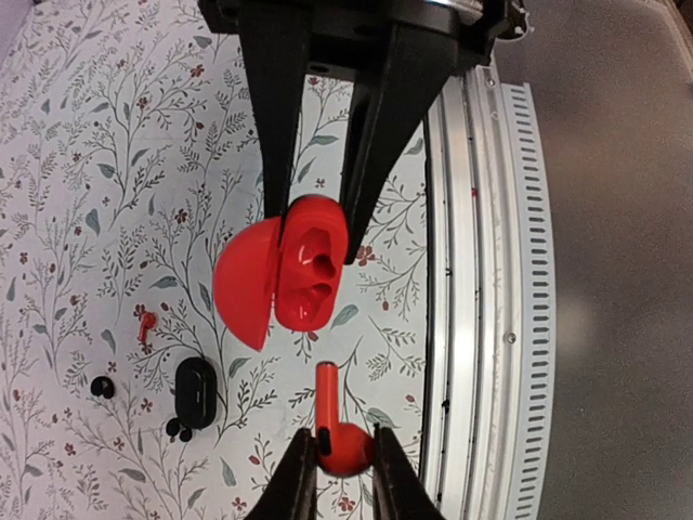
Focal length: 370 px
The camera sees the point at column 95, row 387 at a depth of 11.9in.
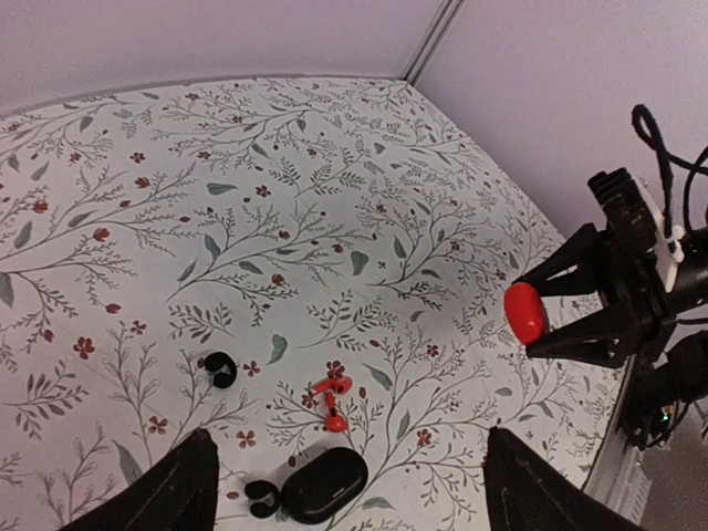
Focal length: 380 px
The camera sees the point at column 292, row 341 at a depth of 11.8in.
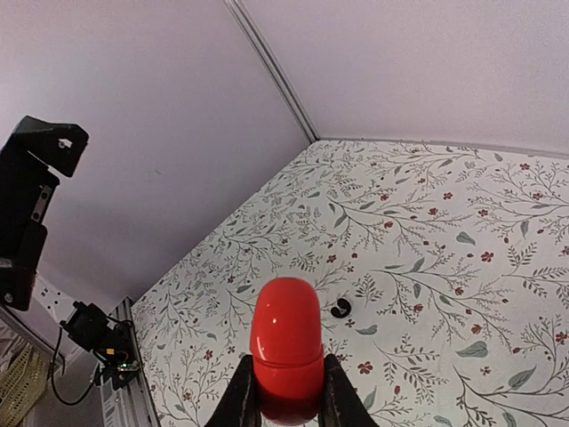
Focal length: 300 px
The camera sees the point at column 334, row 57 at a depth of 24.9in.
